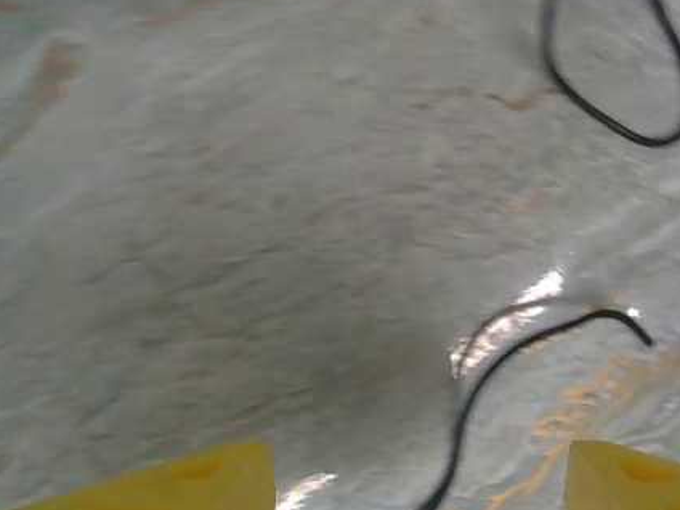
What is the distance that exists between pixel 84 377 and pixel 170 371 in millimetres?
14

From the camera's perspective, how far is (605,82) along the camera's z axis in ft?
0.41

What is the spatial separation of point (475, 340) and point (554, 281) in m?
0.02

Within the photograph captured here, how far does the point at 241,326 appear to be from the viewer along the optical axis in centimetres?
11.9

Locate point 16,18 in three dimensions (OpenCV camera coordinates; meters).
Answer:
(-0.053, -0.039, 0.108)

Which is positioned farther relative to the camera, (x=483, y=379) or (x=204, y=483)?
(x=483, y=379)

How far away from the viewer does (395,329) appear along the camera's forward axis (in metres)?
0.12

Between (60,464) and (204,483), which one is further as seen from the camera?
(60,464)

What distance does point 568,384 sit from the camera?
0.13 metres

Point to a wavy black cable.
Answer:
(461,432)

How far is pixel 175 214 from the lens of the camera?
11.5cm

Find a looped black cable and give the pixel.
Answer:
[655, 141]

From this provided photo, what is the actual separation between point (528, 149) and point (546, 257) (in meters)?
0.02

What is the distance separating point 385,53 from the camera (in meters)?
0.12

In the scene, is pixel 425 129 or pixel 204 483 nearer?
pixel 204 483

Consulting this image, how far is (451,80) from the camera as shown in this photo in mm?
121

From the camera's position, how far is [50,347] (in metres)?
0.11

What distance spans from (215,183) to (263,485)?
53mm

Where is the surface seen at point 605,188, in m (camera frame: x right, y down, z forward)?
(0.056, -0.014, 0.128)
